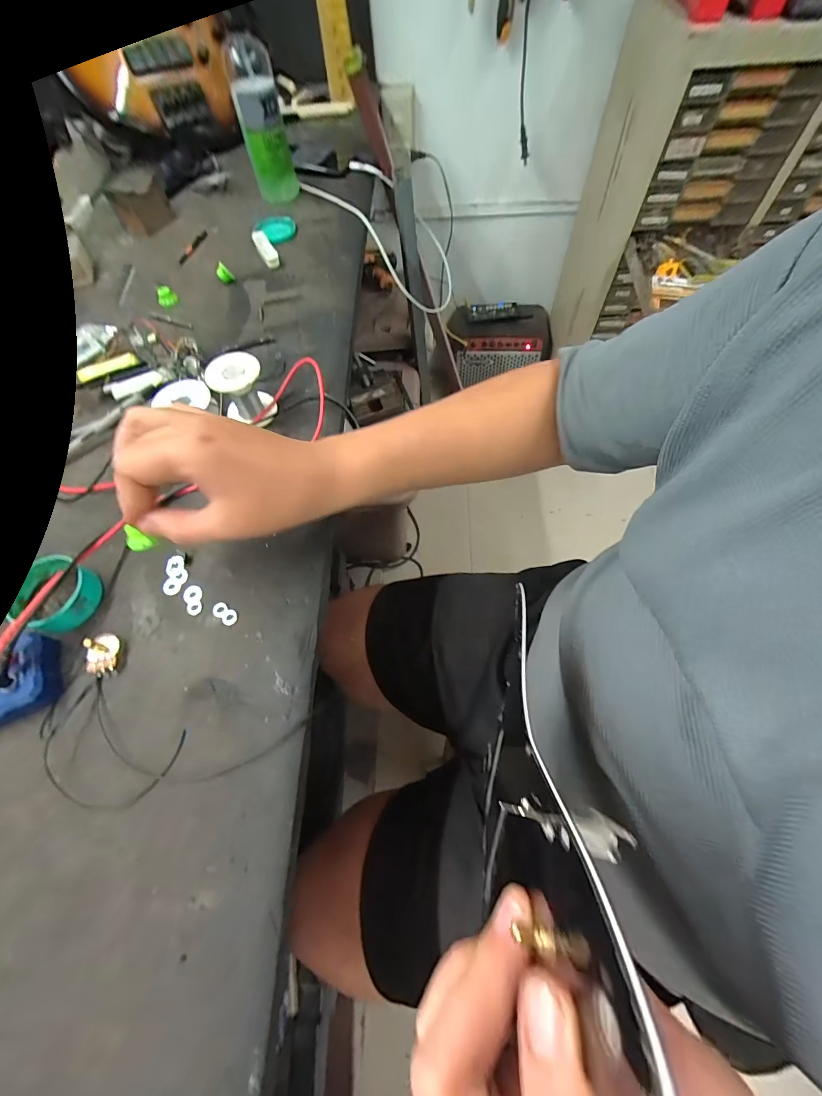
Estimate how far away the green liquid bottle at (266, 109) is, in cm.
57.9
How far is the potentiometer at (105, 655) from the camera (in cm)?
31.3
